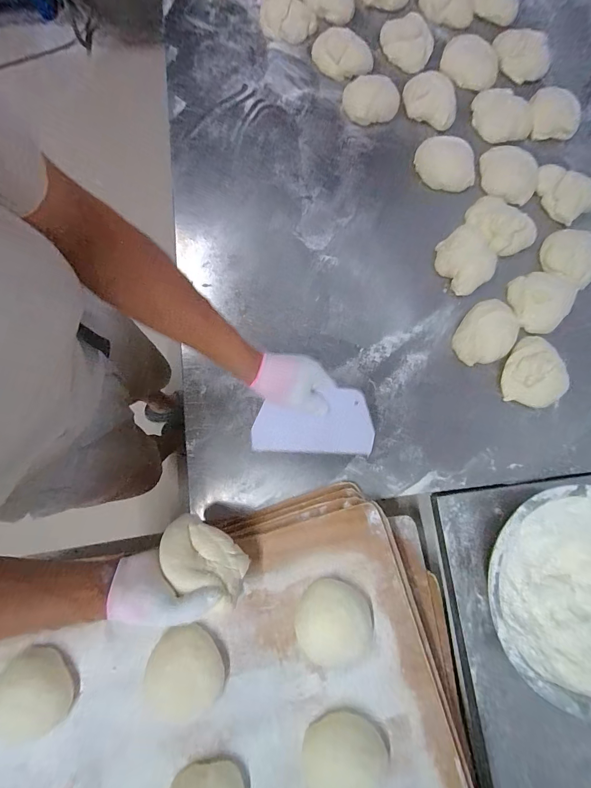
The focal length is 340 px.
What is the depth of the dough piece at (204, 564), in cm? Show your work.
Endpoints: (159, 560), (250, 560)
Real size ≈ 11.4 cm
Size in pixels = 250 − 159 = 91 px
Distance from the camera = focal length × real size / size in pixels = 340 × 11.4 / 91 = 42.6 cm
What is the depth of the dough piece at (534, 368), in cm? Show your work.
Endpoints: (535, 336), (535, 409)
Real size ≈ 12.7 cm
Size in pixels = 409 − 336 = 73 px
Distance from the camera = focal length × real size / size in pixels = 340 × 12.7 / 73 = 59.2 cm
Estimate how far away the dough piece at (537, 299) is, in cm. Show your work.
Endpoints: (506, 294), (577, 294)
Real size ≈ 13.0 cm
Size in pixels = 577 − 506 = 71 px
Distance from the camera = focal length × real size / size in pixels = 340 × 13.0 / 71 = 62.3 cm
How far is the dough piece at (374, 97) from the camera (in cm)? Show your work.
Endpoints: (341, 100), (400, 100)
Real size ≈ 12.2 cm
Size in pixels = 400 − 341 = 59 px
Distance from the camera = focal length × real size / size in pixels = 340 × 12.2 / 59 = 70.3 cm
